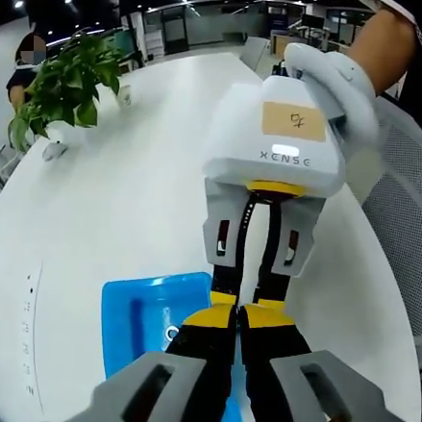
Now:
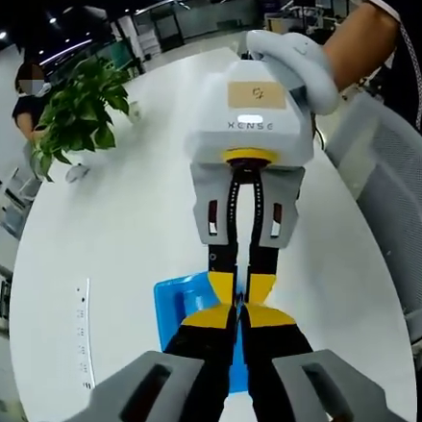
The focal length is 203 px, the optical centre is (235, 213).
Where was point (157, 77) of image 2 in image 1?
[156, 71]
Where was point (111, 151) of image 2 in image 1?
[91, 130]
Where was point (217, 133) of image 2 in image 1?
moved
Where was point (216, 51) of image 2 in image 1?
[219, 55]
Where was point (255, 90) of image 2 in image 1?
moved
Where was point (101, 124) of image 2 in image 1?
[86, 97]
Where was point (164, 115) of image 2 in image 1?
[156, 103]
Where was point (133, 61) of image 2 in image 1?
[134, 53]
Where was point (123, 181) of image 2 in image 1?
[98, 162]
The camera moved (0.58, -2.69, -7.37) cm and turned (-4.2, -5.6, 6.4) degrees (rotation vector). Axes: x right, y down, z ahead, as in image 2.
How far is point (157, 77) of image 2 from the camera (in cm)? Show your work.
In image 1: (156, 71)
Lens distortion: too large to triangulate
Depth ≈ 103.5 cm
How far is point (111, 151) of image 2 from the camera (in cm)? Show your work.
In image 1: (91, 130)
Lens distortion: too large to triangulate
Depth ≈ 60.1 cm
